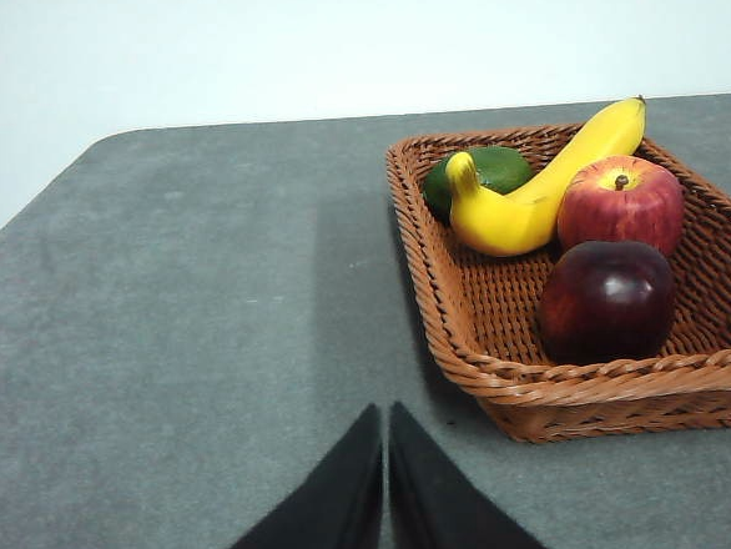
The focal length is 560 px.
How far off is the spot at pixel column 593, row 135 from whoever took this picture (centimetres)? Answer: about 39.2 centimetres
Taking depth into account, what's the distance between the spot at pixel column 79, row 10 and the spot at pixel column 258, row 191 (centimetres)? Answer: about 31.3 centimetres
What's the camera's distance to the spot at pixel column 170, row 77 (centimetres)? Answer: about 67.2 centimetres
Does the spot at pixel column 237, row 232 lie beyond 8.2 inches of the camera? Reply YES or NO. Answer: YES
